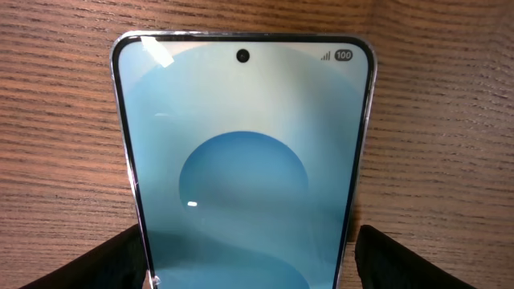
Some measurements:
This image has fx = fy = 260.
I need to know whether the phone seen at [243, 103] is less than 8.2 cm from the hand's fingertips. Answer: yes
